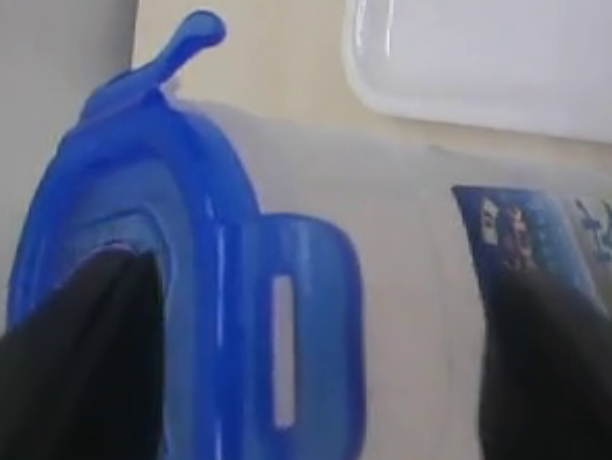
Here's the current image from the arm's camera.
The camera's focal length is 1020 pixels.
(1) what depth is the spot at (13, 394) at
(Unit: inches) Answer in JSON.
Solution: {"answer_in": 3.4}
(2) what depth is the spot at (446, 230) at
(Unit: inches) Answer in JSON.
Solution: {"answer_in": 7.1}
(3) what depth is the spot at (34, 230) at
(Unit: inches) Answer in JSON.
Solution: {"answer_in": 7.8}
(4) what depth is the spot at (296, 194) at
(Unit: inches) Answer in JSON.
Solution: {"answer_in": 6.1}
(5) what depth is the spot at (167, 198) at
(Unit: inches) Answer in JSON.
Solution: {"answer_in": 6.2}
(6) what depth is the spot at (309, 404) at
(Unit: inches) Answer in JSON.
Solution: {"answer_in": 5.4}
